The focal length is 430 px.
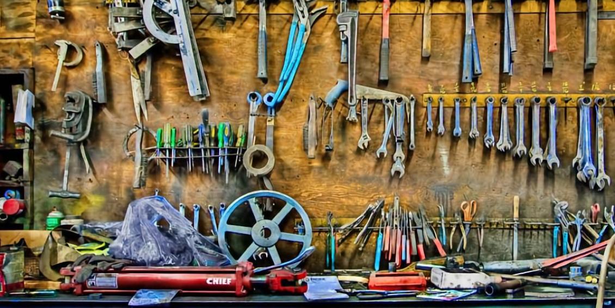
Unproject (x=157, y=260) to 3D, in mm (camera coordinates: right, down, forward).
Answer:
(-699, 495, 1993)

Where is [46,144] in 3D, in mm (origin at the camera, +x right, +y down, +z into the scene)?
(-1439, -51, 2357)

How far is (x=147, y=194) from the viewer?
2320 millimetres

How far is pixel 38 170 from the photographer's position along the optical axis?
7.73ft

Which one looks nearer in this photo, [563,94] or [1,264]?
[1,264]

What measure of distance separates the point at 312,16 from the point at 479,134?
1.09 meters

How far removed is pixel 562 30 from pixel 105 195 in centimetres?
262

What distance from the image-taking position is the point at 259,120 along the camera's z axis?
2307 millimetres

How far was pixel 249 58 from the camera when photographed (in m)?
2.33

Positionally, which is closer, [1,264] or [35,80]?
[1,264]

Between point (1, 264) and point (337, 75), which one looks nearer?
point (1, 264)

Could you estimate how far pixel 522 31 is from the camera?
2297 millimetres

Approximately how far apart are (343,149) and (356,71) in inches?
16.8

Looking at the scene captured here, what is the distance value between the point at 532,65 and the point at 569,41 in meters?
0.23

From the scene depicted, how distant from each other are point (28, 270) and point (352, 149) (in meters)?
1.74

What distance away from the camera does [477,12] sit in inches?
90.4

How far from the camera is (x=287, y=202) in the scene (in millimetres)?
2162

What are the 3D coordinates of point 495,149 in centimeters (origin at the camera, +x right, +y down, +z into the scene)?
(100, -2, 227)

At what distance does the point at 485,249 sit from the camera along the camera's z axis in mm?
2258

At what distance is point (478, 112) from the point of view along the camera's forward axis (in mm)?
2287

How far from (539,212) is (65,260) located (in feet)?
7.87
